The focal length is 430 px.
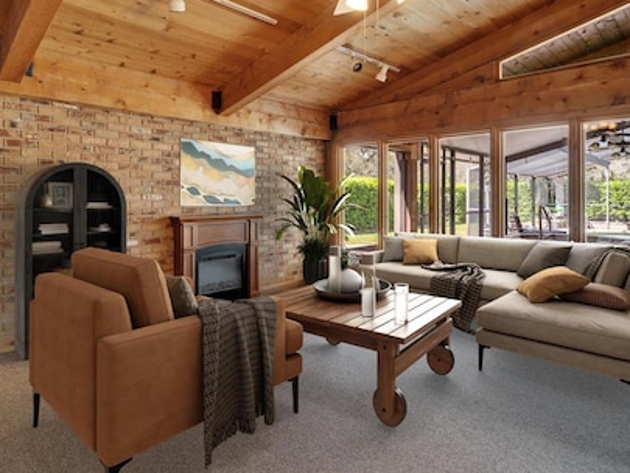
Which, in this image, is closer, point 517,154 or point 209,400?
point 209,400

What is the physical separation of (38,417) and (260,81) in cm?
359

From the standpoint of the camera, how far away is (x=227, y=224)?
16.9ft

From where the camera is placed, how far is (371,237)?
6672 mm

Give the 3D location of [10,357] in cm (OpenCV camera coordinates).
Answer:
(-255, 100, 356)

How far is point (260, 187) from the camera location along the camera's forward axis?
231 inches

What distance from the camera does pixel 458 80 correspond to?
5.42 m

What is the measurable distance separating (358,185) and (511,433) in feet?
15.1

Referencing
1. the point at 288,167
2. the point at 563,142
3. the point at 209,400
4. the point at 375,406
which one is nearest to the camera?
the point at 209,400

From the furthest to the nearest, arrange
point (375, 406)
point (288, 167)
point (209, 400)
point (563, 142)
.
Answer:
point (288, 167), point (563, 142), point (375, 406), point (209, 400)

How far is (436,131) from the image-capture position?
5.63 metres

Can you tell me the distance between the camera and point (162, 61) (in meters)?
4.26

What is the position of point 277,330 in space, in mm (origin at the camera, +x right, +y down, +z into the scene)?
(-216, 520, 2456)

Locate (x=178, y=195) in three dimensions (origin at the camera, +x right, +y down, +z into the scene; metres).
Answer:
(-1.59, -0.49, 4.90)

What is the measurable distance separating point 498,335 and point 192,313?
236 cm

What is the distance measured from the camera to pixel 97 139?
4.17 metres

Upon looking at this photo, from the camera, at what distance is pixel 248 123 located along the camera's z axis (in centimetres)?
547

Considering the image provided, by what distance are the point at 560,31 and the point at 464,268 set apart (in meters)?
2.71

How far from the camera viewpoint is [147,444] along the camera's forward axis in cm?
192

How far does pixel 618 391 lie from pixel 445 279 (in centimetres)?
163

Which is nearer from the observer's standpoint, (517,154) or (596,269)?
(596,269)

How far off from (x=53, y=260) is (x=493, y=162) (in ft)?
15.9

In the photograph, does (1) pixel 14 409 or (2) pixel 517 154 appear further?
(2) pixel 517 154
